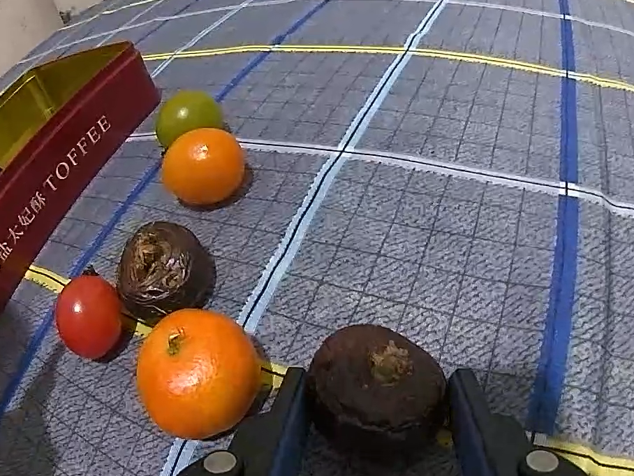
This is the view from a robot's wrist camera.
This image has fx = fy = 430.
If the dark brown wrinkled fruit at pixel (375, 387) were pushed toward the right edge of the photo, would it get horizontally farther from the green fruit at pixel (189, 110)?
yes
If this photo were mirrored left-to-right, would the green fruit at pixel (189, 110) then appear to the right of the dark brown wrinkled fruit at pixel (375, 387)?
yes
Would a student be correct in claiming the camera is closer to the dark brown wrinkled fruit at pixel (375, 387) than to the green fruit at pixel (189, 110)?
yes
Would the green fruit at pixel (189, 110) need a longer hook than the dark brown wrinkled fruit at pixel (375, 387) to pull it in to the camera?
yes
